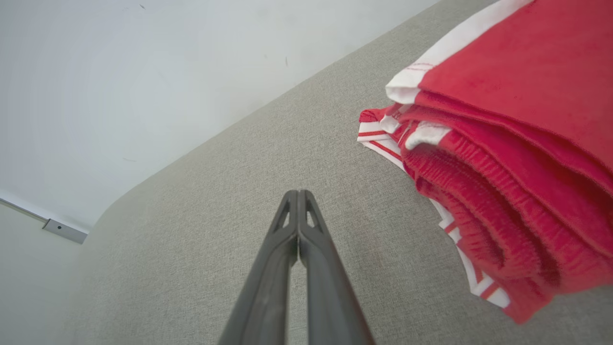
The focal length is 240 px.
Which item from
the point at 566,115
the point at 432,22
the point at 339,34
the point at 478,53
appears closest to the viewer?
the point at 566,115

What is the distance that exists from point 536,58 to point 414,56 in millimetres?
188

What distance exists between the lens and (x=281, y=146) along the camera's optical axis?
28.7 centimetres

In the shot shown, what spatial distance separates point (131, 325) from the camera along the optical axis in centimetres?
24.6

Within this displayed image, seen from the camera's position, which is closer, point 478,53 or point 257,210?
point 478,53

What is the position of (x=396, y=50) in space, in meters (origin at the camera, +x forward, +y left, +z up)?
(0.303, -0.117, 0.156)

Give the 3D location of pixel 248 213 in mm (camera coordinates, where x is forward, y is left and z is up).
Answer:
(244, 59, -44)

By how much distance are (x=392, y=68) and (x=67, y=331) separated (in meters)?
0.571

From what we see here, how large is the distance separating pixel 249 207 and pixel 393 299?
0.160 m

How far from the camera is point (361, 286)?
6.19 inches

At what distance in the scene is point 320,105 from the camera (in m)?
0.304

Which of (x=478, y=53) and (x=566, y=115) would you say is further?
(x=478, y=53)

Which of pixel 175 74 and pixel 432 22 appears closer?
pixel 432 22

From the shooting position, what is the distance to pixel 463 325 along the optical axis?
12.6cm

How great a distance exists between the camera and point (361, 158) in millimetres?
213

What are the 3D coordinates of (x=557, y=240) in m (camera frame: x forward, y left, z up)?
(0.084, -0.094, -0.026)

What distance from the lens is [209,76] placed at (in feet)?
1.794

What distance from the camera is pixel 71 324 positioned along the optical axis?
1.044ft

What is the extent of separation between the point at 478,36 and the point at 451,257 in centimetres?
12.8

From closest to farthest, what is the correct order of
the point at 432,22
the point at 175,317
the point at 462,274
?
the point at 462,274 < the point at 175,317 < the point at 432,22

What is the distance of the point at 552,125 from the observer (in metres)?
0.075

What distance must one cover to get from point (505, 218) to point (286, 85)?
539 millimetres

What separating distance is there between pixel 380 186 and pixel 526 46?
11.7 cm
